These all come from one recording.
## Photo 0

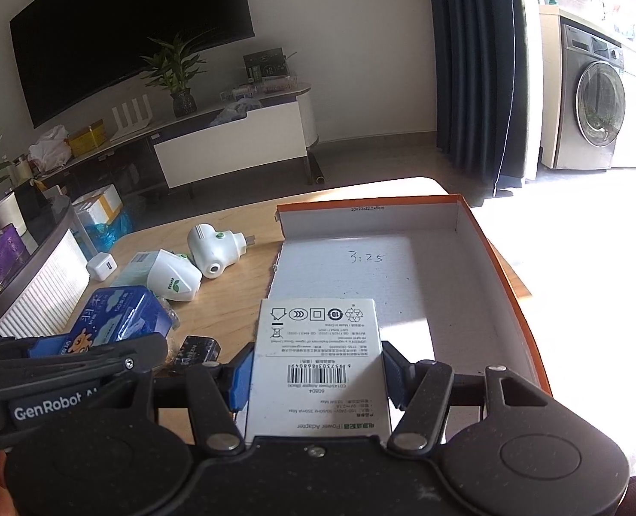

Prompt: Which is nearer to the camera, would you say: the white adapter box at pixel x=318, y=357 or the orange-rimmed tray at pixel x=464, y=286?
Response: white adapter box

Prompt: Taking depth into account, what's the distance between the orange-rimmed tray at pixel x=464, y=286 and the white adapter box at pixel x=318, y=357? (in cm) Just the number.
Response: 23.1

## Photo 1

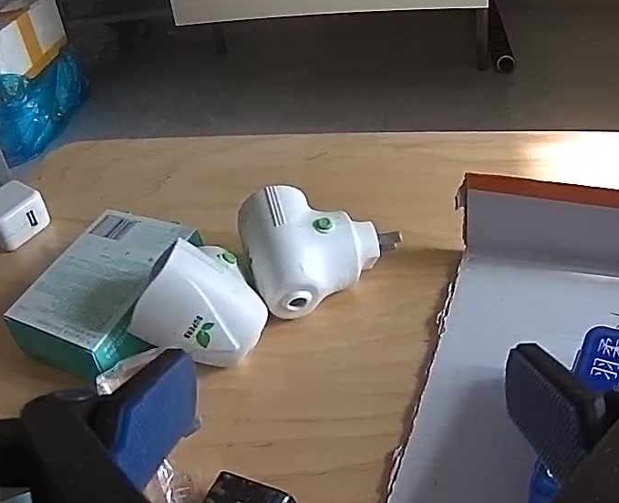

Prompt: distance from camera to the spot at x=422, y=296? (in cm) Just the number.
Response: 35.1

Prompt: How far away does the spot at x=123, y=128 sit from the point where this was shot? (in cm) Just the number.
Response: 132.9

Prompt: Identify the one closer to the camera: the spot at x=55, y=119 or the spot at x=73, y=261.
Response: spot at x=73, y=261

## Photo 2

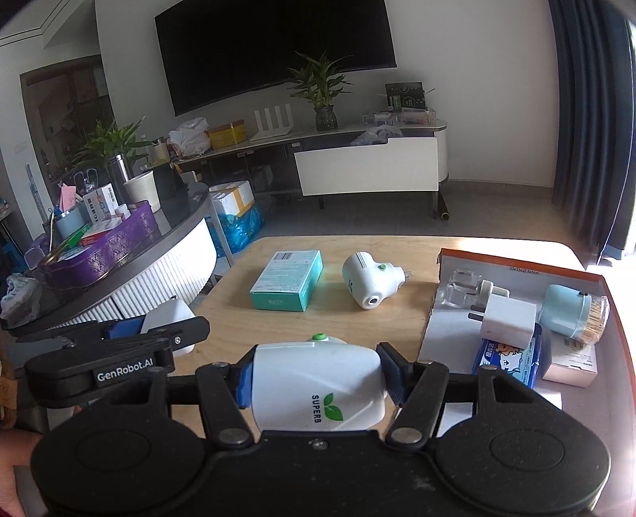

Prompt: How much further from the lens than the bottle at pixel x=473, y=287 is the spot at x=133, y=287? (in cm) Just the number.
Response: 23.2

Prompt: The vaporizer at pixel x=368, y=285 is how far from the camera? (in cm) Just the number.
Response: 32.5

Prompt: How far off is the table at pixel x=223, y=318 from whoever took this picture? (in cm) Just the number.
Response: 38.1

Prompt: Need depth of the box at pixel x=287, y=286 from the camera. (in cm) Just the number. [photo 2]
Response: 36.2

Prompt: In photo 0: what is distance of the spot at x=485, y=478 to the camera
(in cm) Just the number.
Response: 4.0

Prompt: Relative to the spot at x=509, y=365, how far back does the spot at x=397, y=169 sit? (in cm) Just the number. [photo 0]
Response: 122.2

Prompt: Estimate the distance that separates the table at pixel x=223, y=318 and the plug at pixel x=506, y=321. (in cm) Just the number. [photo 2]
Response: 33.3

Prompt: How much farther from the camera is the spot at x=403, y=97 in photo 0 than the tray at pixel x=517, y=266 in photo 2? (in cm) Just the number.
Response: 120.5

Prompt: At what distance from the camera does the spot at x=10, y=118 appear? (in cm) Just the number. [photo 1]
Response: 121.8

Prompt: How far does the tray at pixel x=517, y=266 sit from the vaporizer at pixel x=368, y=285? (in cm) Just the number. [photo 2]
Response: 18.3

